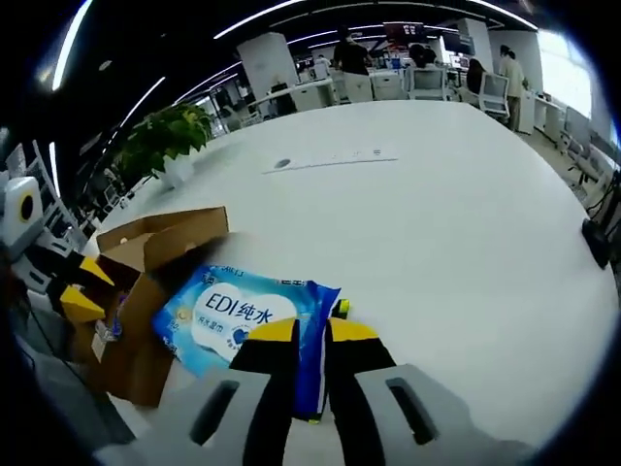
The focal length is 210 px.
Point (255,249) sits 270mm from the camera.
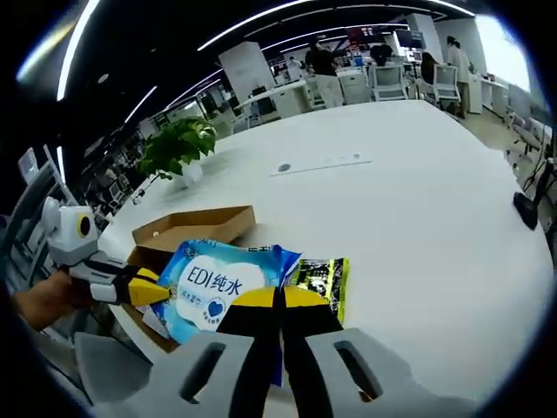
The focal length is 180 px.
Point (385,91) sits 1705mm from the camera.
